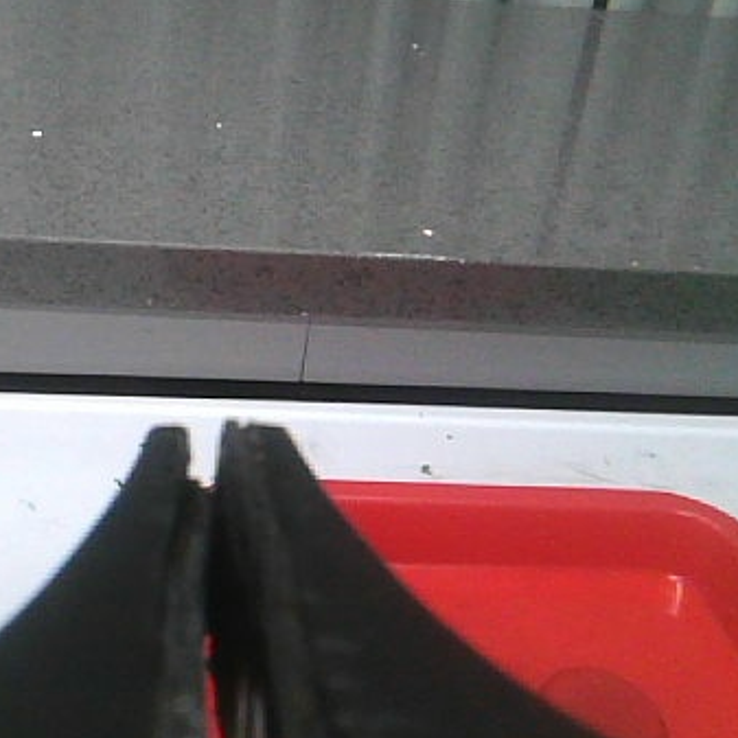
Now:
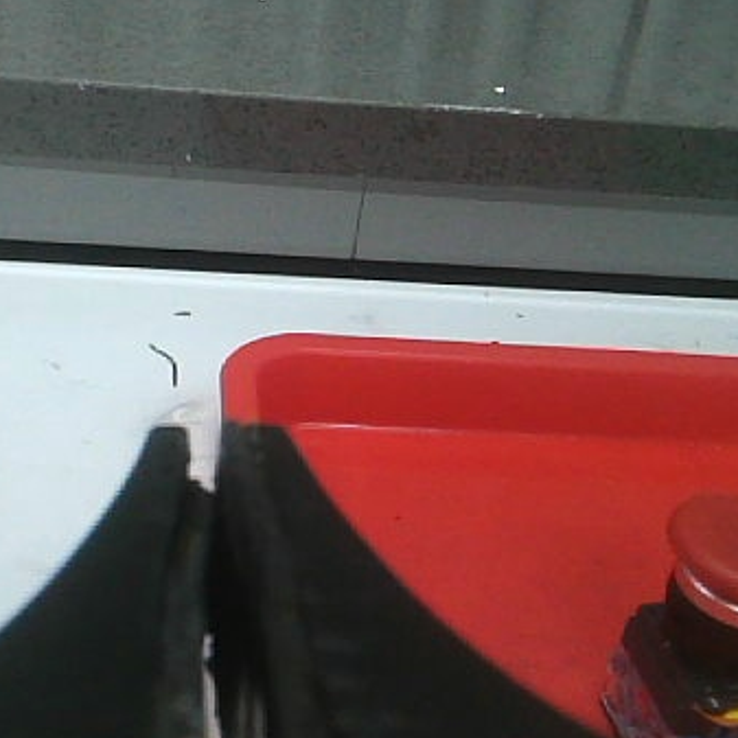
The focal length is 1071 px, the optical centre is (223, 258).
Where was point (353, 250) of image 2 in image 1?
[301, 374]
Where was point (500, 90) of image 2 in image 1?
[428, 234]
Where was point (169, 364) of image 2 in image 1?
hidden
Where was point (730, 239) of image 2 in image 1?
[638, 361]
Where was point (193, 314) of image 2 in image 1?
hidden
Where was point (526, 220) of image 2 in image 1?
[455, 348]
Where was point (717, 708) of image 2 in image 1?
out of view
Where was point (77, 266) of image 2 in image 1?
[50, 396]
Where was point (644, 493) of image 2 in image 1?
[548, 622]
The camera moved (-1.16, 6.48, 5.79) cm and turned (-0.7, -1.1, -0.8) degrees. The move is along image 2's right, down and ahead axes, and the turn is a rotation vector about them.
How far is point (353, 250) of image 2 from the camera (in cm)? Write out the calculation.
Match in image 1: (301, 374)
Lens distortion: small
Without the rotation = (301, 374) rotated by (0.7, 1.1, 0.8) degrees = (320, 362)
Disparity in y = 362 − 250 = 112 px
Pixels from centre = 362 − 258 = 104 px
Depth = (focal length × move down − pixels from centre × move ahead) ÷ disparity = (1071 × 6.48 − 104 × 5.79) ÷ 112 = (6940.08 − 602.16) ÷ 112 = 6337.92 ÷ 112 = 56.6 cm
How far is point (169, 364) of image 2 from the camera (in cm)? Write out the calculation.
Match in image 1: hidden, so can't triangulate
Depth ≈ 46.8 cm
